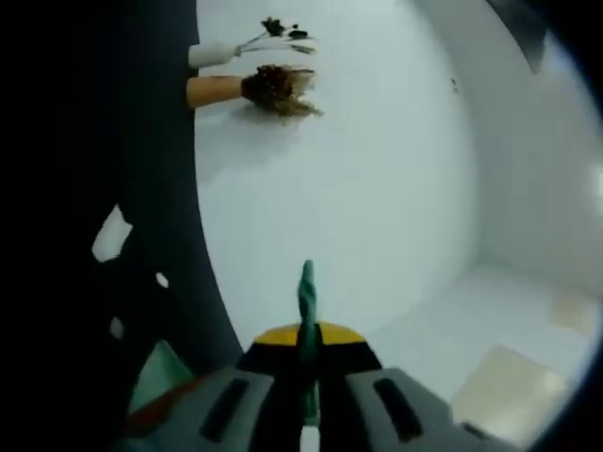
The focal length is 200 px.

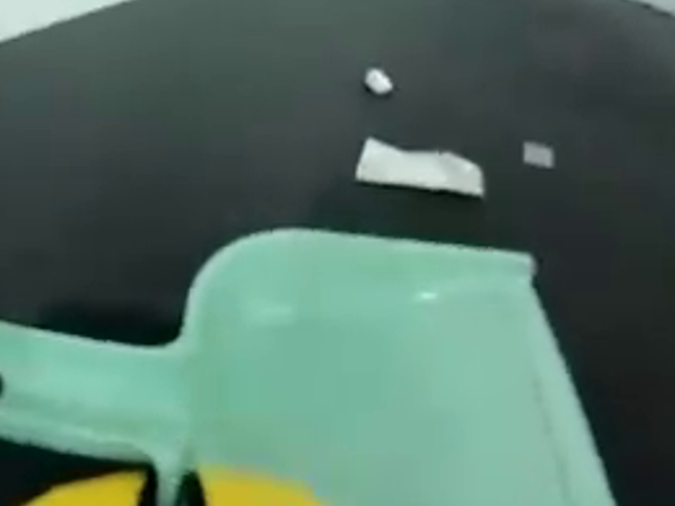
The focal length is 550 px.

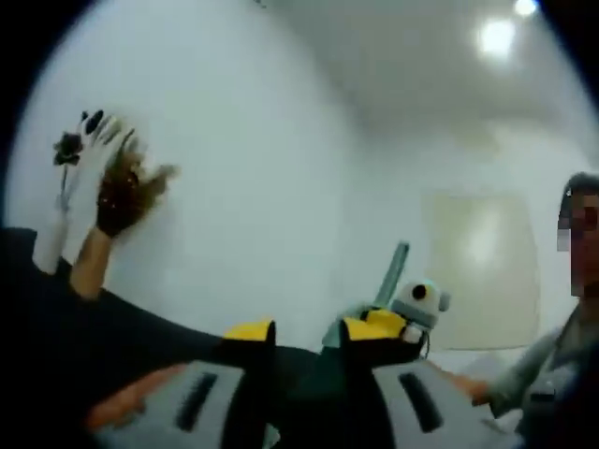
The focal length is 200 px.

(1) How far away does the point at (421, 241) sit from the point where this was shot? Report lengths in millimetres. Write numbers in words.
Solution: Eight hundred forty millimetres.
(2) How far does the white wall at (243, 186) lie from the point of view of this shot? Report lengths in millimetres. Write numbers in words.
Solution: Six hundred thirty-nine millimetres.
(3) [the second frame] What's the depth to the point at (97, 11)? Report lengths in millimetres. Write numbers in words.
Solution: Four hundred eighty millimetres.
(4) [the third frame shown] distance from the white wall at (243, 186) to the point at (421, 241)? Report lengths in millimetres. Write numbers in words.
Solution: Eight hundred twenty-two millimetres.
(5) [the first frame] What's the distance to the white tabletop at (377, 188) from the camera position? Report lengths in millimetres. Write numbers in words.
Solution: Six hundred ninety-one millimetres.
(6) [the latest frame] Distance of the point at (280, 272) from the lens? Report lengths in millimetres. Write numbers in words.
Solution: Seven hundred sixty-nine millimetres.
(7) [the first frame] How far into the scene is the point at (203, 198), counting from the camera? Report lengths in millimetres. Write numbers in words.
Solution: Five hundred one millimetres.
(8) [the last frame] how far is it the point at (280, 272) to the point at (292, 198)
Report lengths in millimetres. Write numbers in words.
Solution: Three hundred thirteen millimetres.
